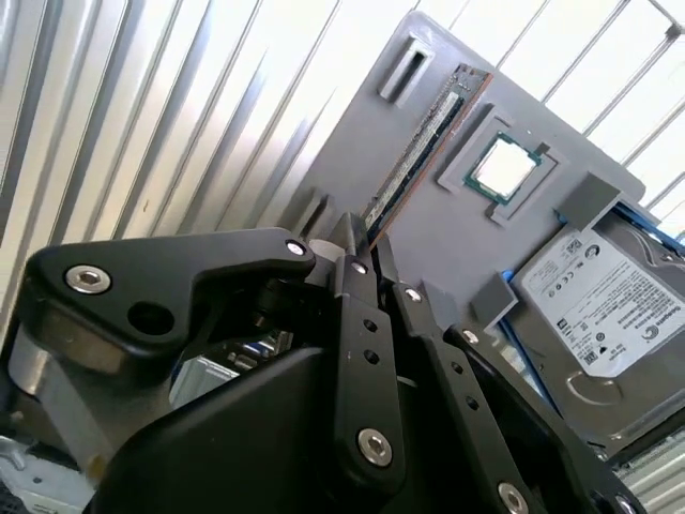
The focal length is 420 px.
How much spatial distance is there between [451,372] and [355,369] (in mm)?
25

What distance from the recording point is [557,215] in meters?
0.300

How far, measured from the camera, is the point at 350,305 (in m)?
0.096

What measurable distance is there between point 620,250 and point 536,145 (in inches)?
3.26

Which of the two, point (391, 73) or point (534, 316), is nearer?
point (391, 73)

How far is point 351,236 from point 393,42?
0.164 meters

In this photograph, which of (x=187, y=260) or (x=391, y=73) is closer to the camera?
(x=187, y=260)

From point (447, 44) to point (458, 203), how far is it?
102 mm

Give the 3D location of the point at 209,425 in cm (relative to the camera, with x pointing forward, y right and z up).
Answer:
(6.1, -1.9, -2.4)

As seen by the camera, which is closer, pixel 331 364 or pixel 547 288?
pixel 331 364

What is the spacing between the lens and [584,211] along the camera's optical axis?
271mm

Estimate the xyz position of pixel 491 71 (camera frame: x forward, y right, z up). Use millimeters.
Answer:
(256, 92, 113)

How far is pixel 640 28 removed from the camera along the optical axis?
25.1 centimetres

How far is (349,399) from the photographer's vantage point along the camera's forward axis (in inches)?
2.72

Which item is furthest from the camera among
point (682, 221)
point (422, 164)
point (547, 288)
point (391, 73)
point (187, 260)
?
point (682, 221)

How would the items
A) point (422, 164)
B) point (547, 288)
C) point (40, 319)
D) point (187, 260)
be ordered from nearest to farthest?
point (40, 319) → point (187, 260) → point (422, 164) → point (547, 288)

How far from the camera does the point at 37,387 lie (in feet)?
0.225

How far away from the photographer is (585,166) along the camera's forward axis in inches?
11.13

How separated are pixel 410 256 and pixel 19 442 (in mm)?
252

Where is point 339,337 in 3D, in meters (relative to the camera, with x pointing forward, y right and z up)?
(0.084, 0.000, -0.016)

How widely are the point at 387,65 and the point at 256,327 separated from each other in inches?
8.18

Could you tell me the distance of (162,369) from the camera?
6.5cm

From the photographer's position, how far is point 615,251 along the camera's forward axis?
249 mm
